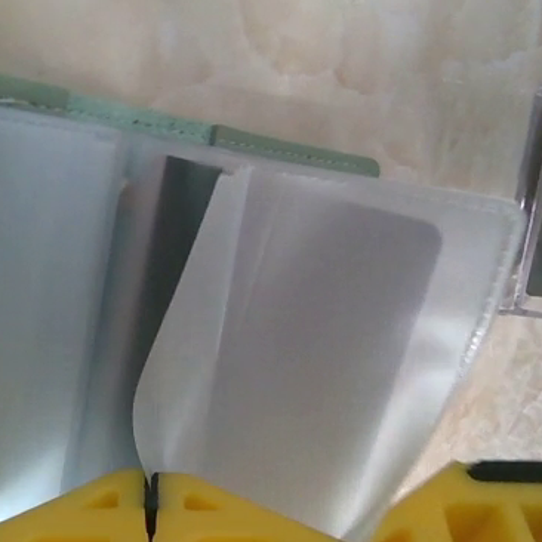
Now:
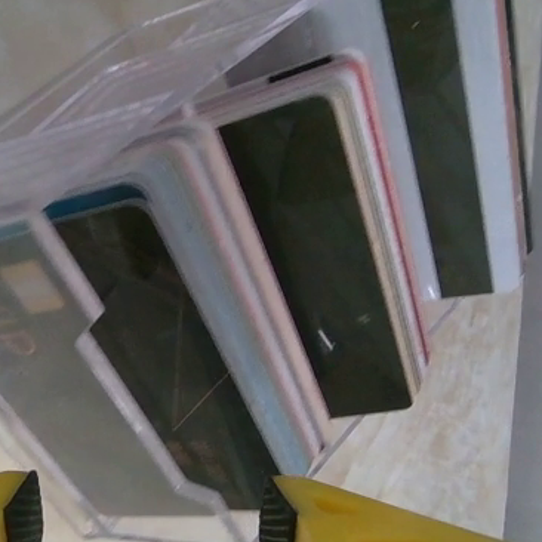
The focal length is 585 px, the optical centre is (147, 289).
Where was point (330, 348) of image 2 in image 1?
out of view
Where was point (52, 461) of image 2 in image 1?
[526, 250]
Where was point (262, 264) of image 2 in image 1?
out of view
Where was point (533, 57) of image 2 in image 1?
out of view
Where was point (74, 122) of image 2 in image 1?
out of view
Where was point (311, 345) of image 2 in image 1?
out of view
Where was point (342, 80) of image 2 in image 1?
out of view
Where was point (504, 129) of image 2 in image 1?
out of view
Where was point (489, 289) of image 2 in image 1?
out of view
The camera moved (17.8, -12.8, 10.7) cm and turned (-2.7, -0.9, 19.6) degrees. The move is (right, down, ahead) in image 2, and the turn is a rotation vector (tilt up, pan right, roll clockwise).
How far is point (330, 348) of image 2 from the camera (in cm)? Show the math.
In image 1: out of view, so can't triangulate
Depth by eye ≈ 13.0 cm
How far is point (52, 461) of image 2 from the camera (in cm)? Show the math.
In image 1: (526, 250)
Lens distortion: too large to triangulate
Depth by eye ≈ 14.5 cm
